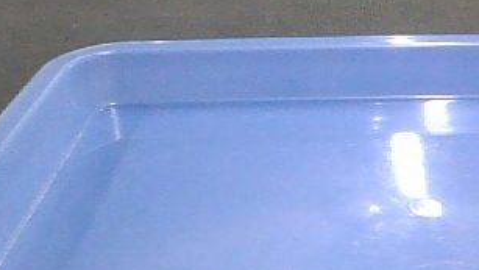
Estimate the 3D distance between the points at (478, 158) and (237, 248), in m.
0.129
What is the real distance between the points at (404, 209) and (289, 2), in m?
0.310
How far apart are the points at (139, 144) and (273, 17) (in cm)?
21.2
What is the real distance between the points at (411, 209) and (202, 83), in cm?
15.7
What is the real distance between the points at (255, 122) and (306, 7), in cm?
20.6
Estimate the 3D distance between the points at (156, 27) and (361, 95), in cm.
20.1
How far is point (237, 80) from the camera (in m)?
0.433
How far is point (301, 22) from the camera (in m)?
0.569
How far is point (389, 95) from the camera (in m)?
0.431
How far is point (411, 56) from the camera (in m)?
0.430
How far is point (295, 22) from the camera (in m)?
0.570
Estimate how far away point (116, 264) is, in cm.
30.3
